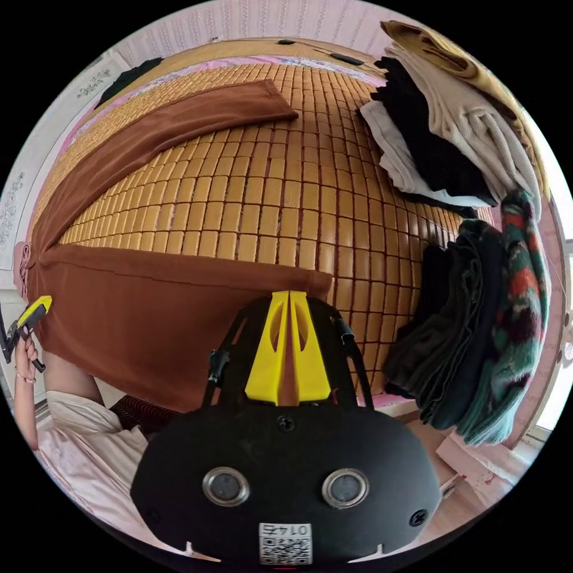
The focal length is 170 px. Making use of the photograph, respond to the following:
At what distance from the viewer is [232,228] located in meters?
0.205

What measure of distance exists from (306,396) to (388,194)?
0.311m

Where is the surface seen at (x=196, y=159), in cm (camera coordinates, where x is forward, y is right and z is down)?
(20.2, -14.5, -21.6)

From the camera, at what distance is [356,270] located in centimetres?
21.7

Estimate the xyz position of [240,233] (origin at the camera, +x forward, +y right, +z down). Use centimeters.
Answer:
(20.6, -5.8, -7.5)

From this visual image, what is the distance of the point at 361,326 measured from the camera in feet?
0.712

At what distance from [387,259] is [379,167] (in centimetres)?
18.0

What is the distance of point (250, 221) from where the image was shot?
20.7 cm

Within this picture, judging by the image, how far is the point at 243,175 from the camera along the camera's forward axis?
8.15 inches

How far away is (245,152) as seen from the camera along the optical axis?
0.688ft

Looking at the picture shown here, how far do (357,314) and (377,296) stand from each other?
0.135ft

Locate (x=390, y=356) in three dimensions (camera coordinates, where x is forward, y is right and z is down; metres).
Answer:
(0.212, 0.159, 0.098)

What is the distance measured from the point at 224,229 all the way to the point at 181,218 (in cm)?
7.0

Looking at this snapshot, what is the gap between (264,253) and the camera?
20.8 centimetres

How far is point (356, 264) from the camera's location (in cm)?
21.7

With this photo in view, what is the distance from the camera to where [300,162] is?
0.214m

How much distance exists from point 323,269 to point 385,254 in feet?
0.342

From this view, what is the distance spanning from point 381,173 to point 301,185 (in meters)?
0.161
